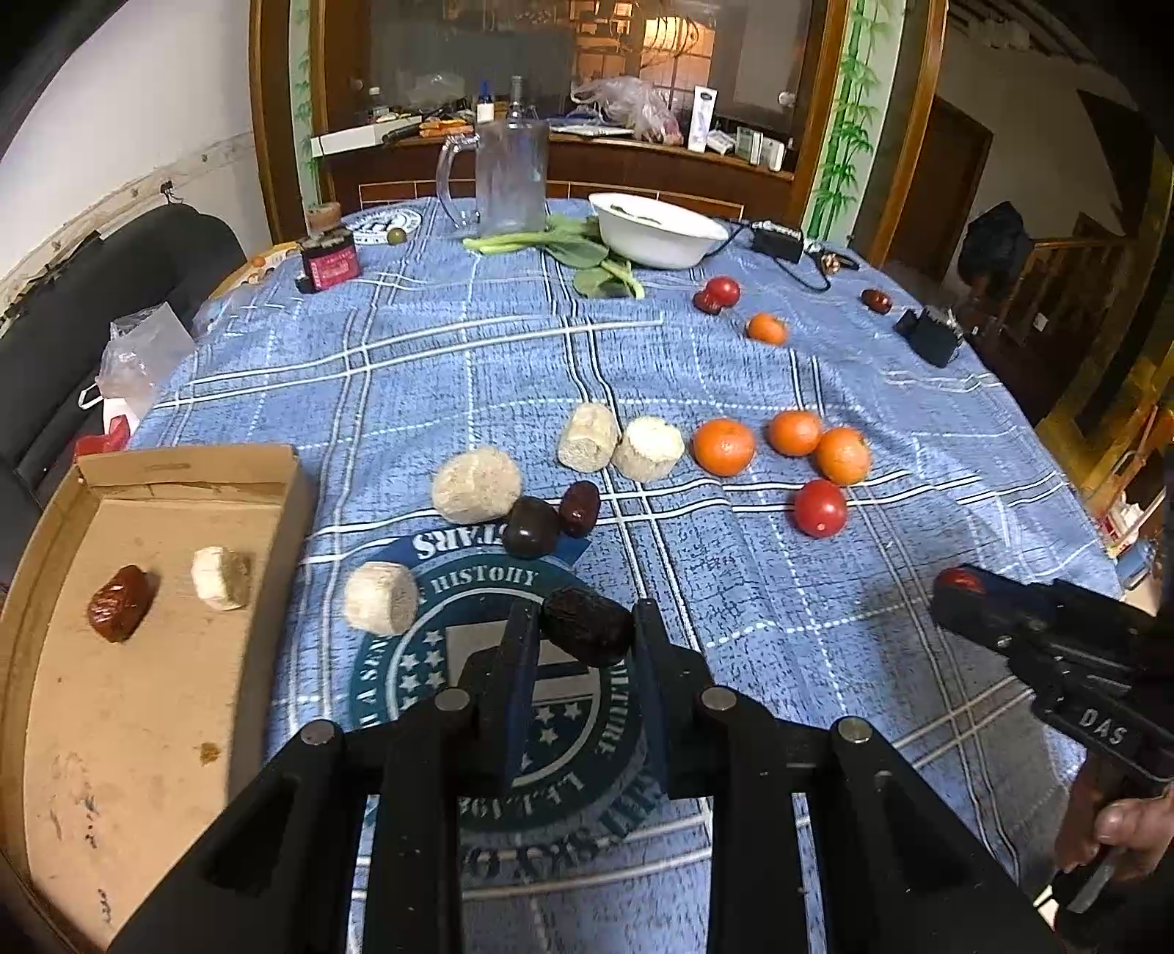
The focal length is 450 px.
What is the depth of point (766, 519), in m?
0.23
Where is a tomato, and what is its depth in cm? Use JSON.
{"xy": [820, 508], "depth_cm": 20.8}
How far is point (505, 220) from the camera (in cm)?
42.3
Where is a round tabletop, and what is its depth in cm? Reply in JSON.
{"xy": [470, 353], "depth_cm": 29.2}
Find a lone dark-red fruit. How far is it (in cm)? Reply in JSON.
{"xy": [875, 299], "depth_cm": 44.6}
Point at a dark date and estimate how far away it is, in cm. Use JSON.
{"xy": [588, 626], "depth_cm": 11.2}
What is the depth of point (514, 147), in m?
0.36
